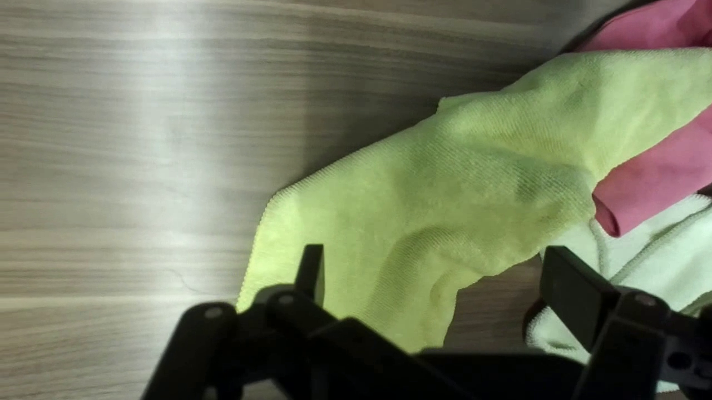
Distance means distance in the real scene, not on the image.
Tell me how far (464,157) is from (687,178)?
15.5 cm

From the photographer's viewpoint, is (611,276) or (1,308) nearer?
(1,308)

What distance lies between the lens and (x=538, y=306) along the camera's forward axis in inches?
12.36

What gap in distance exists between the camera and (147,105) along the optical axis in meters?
0.228

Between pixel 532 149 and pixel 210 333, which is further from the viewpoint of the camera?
pixel 532 149

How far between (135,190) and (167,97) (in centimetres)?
5.8

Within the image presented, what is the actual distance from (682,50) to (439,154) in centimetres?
15.8

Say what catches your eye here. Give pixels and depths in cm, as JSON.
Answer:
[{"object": "pale green cloth", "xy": [667, 249], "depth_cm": 29.5}]

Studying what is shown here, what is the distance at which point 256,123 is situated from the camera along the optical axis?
0.791 ft

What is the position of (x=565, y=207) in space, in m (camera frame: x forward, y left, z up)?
(0.209, -0.106, -0.003)

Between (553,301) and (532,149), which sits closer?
(553,301)

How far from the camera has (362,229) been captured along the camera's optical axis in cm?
24.8

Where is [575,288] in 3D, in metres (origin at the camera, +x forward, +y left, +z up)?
(0.137, -0.073, -0.029)

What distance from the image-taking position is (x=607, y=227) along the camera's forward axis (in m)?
0.247

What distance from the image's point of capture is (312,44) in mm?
235

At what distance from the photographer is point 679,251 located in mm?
298

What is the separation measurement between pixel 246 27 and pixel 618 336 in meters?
0.221

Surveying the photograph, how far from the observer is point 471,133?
0.219m
